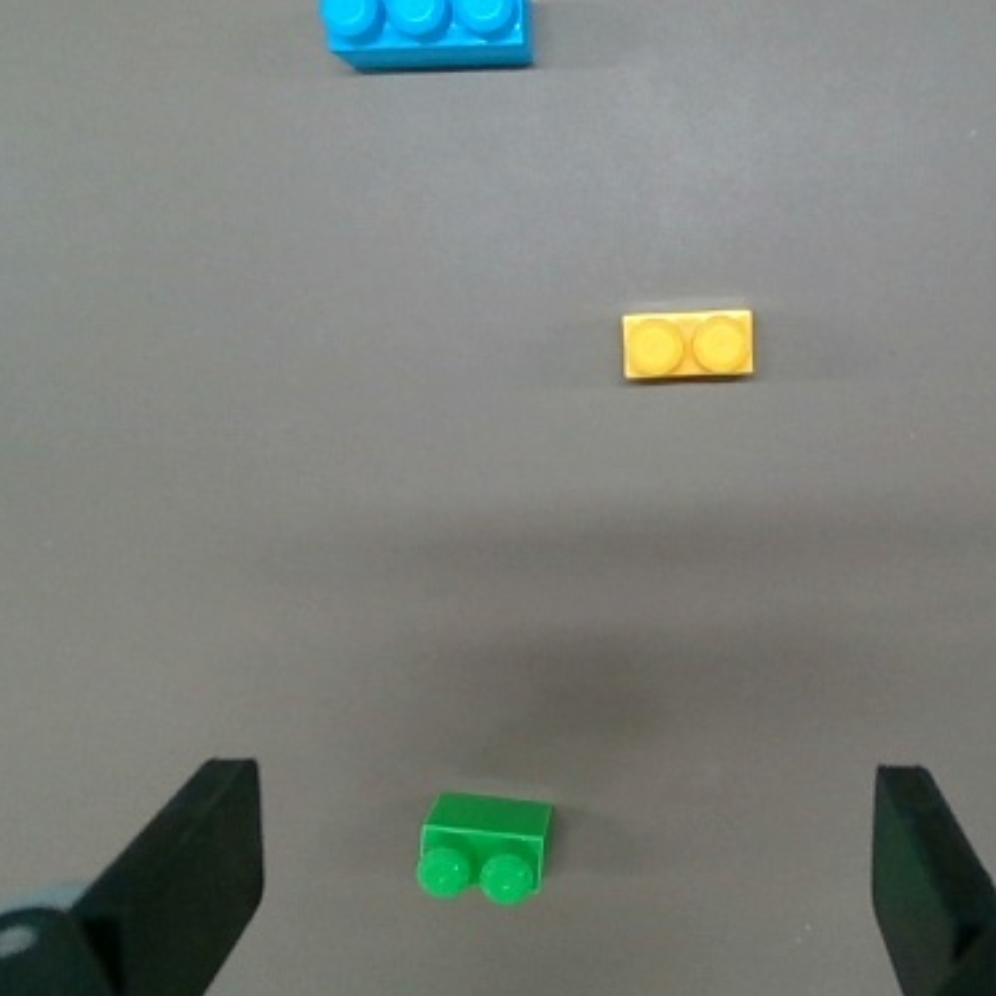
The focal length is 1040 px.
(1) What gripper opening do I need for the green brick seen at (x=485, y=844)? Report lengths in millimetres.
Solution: 64mm
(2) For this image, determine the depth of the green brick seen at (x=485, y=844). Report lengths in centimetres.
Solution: 52.6cm
